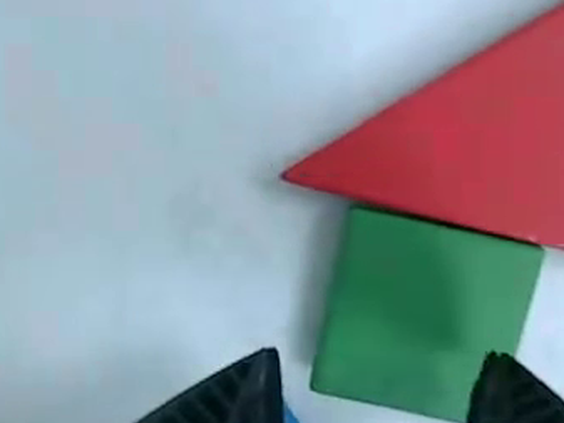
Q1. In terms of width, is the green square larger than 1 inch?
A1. Yep.

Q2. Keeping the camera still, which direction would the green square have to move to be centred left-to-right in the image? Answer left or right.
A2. Left.

